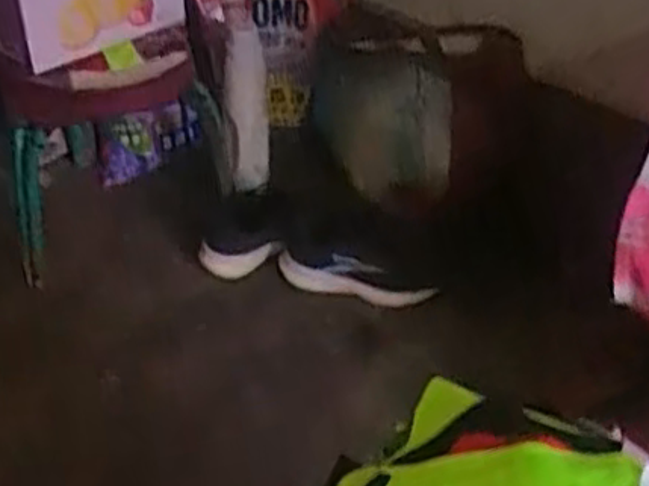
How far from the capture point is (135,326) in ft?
4.123

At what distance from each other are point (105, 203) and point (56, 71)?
19.5cm

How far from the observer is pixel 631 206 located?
31.71 inches

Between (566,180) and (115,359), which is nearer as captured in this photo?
(566,180)

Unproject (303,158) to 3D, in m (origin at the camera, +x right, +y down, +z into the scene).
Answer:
(-0.031, -0.121, 1.349)

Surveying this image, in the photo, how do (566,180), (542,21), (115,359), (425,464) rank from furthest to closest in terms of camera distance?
1. (542,21)
2. (115,359)
3. (566,180)
4. (425,464)

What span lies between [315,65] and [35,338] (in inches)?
22.24

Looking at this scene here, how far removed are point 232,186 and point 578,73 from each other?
1.634 feet

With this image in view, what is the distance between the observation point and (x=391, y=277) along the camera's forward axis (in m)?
1.268

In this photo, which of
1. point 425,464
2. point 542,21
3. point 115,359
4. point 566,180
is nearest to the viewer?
point 425,464

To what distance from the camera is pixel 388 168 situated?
1317 mm

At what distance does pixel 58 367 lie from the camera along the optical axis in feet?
4.197

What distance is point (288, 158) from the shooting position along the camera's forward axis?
1364 mm

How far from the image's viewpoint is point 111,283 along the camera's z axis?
1.250 meters

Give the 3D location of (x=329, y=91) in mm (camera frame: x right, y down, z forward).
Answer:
(7, -219, 1368)

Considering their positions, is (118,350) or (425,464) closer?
(425,464)

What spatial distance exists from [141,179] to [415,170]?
1.347 feet

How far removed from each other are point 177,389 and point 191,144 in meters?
0.374

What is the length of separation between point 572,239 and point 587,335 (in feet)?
0.419

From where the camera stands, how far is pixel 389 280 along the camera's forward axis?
126.9 cm

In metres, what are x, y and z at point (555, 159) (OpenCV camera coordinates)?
(0.290, -0.101, 1.142)

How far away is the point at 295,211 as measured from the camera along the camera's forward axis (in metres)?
1.249
